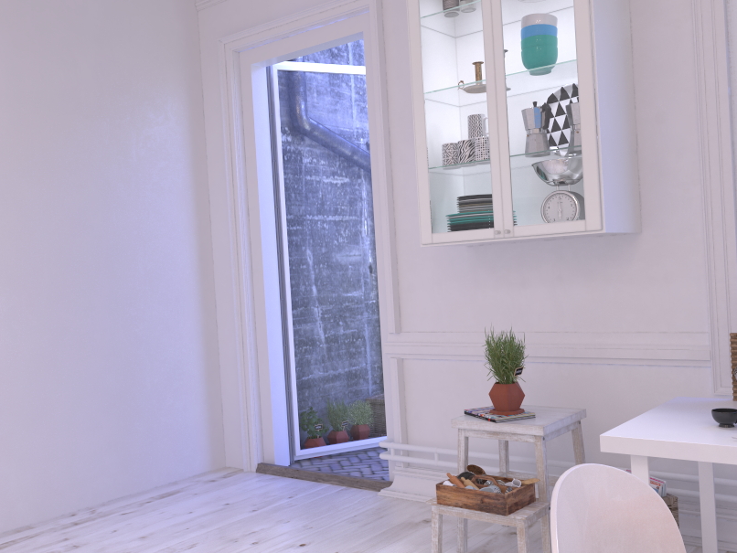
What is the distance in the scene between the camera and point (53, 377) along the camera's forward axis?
4047 mm

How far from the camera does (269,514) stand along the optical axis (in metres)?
3.90

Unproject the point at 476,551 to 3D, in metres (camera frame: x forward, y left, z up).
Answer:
(3.24, -0.43, -1.10)

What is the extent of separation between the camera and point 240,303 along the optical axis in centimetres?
476

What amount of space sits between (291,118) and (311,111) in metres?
0.14

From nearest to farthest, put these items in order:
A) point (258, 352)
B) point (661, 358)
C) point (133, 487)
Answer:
point (661, 358), point (133, 487), point (258, 352)

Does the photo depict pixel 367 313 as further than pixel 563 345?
Yes

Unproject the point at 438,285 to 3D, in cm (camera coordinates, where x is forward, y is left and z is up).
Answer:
(394, -34, -4)

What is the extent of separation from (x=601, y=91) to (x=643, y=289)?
2.74ft

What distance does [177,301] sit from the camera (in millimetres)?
4696

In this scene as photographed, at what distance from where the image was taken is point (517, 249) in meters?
3.68

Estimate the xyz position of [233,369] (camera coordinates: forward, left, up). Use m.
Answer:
(4.85, 0.81, -0.56)

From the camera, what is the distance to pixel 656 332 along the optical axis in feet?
10.9

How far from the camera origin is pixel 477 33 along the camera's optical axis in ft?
10.9

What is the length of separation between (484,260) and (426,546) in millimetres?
1303

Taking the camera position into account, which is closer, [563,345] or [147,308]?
[563,345]

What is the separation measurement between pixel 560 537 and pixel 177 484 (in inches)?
150

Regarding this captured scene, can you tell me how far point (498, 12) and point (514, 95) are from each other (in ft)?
1.12

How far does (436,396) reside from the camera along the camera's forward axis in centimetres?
397

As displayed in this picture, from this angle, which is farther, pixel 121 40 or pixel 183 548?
pixel 121 40

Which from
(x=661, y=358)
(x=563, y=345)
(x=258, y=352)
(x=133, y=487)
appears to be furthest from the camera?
(x=258, y=352)

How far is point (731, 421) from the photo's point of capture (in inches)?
95.1

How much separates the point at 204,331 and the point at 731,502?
2.98 meters
